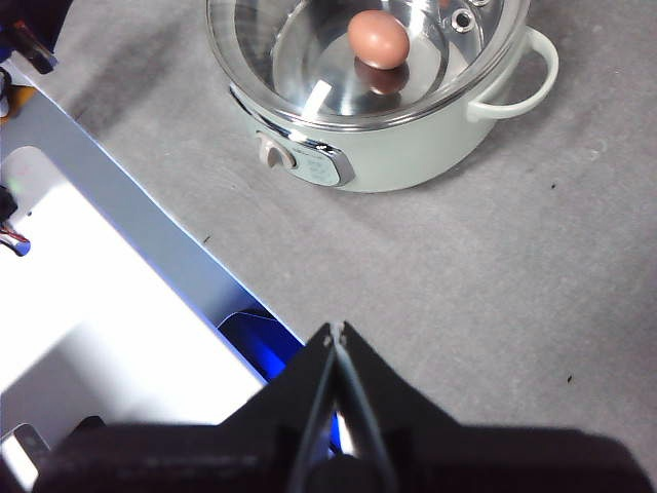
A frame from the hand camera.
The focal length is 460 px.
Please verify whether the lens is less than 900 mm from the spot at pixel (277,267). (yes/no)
yes
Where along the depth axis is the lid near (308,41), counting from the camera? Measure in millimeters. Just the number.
454
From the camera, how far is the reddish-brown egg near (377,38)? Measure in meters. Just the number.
0.383
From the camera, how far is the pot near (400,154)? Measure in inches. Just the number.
13.8
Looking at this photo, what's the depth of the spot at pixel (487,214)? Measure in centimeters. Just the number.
42.3
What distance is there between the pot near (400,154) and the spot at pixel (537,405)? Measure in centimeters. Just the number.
23.0
